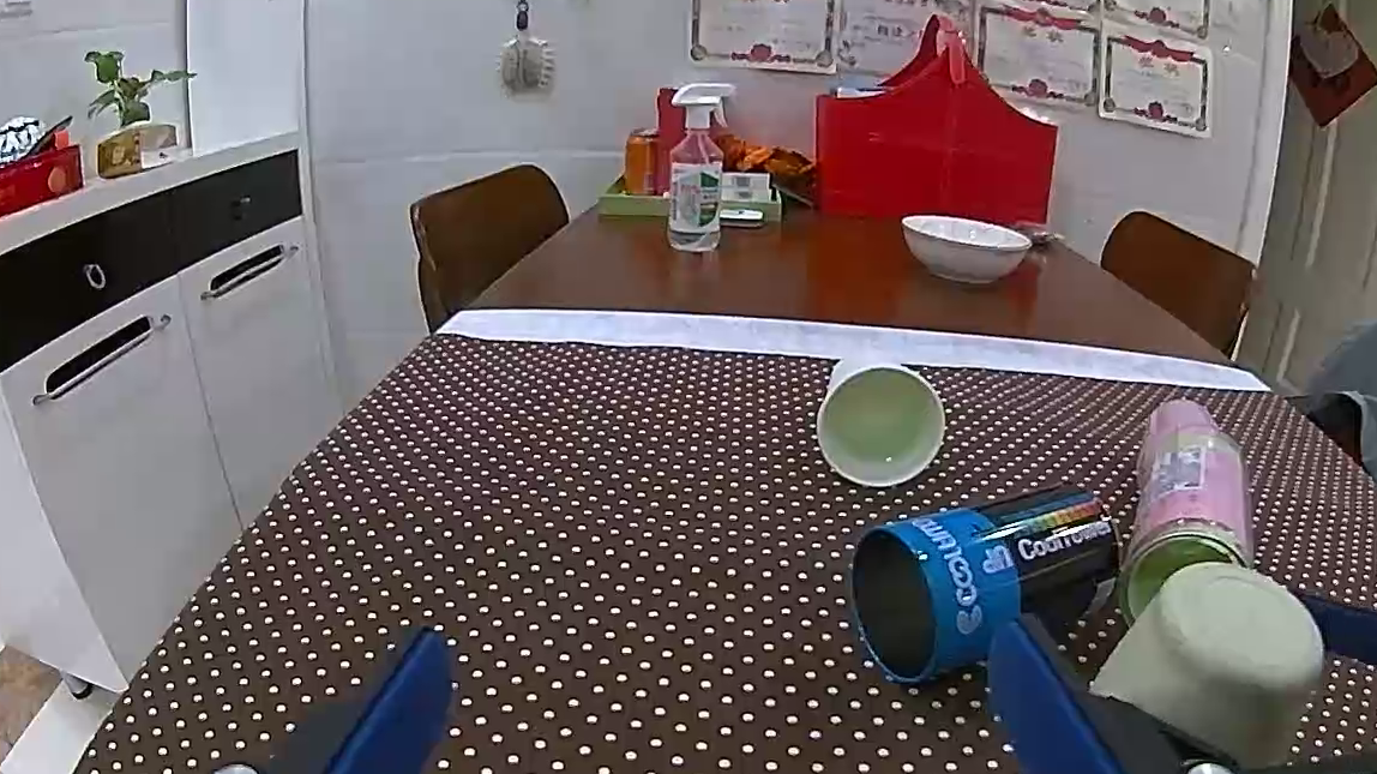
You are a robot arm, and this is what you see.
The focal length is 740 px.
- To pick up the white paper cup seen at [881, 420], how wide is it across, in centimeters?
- 7.6 cm
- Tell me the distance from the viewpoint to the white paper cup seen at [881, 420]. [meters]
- 0.433 m
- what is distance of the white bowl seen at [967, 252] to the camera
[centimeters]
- 83.2 cm
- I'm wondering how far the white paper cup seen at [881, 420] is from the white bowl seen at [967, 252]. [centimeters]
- 49.3 cm
